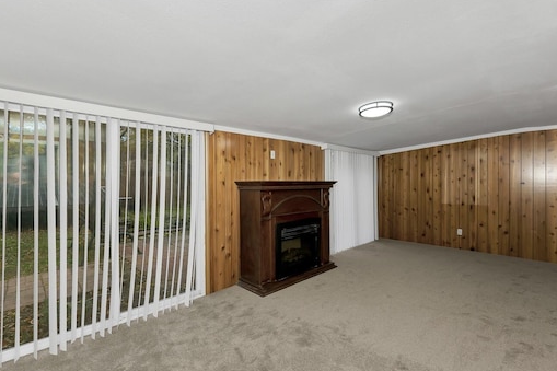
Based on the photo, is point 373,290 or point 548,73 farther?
point 373,290

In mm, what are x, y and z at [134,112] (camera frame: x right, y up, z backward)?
(-1442, 723, -2771)

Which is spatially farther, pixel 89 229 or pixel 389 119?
pixel 389 119

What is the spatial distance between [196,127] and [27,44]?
171 cm

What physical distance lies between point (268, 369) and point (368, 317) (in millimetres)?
1202

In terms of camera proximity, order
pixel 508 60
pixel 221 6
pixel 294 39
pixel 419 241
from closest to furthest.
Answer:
pixel 221 6, pixel 294 39, pixel 508 60, pixel 419 241

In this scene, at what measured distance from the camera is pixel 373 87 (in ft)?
7.58

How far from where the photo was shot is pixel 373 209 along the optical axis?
6.40 m

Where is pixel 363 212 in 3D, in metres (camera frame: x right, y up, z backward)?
(1.98, -0.65, -6.05)

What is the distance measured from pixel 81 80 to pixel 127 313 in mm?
2149

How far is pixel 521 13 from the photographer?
136cm

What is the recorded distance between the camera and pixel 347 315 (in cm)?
262

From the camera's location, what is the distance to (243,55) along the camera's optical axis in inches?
69.3

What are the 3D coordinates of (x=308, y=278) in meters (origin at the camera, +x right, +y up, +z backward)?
(0.44, -1.36, -3.77)

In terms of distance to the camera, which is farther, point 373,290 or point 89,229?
point 373,290

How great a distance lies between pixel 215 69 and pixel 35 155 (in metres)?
1.67

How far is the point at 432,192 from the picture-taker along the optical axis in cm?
552

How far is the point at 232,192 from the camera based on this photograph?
370 cm

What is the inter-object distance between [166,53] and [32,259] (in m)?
2.03

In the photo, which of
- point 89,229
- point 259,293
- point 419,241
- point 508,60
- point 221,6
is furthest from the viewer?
point 419,241

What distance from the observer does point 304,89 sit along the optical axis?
2363 millimetres

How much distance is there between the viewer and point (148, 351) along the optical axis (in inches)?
84.6

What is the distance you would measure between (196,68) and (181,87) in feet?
1.30
